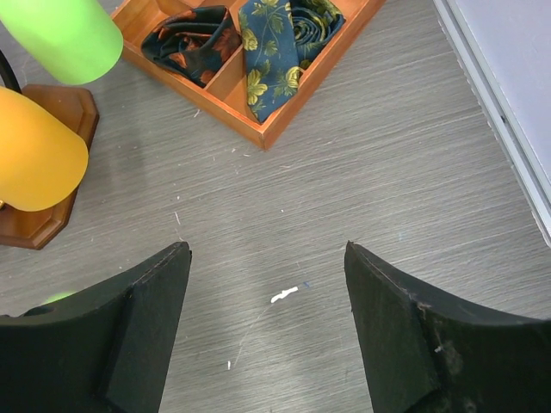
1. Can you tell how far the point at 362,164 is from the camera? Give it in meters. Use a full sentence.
From the lens, the point at 362,164 is about 0.388 meters away.
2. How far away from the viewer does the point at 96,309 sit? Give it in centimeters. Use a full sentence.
The point at 96,309 is at a depth of 7.5 centimeters.
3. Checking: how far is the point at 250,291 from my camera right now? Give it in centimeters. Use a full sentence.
In camera coordinates, the point at 250,291 has a depth of 36.4 centimeters.
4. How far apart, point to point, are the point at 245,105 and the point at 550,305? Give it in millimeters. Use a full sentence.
Between the point at 245,105 and the point at 550,305, the distance is 391 millimeters.
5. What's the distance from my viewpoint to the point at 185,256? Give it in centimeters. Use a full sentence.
From the viewpoint of this photo, the point at 185,256 is 14.6 centimeters away.
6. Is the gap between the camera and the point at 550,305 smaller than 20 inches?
yes
